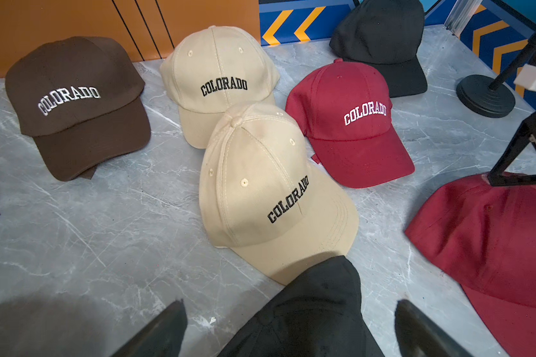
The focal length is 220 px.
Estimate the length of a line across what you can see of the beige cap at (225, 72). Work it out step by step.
Physical size ≈ 18.2 cm
Endpoints: (177, 104), (262, 49)
Size in pixels = √((262 − 177)² + (104 − 49)²) = 101 px
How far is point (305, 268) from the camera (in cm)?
28.1
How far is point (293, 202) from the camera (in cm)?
27.7
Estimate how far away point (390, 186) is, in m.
0.36
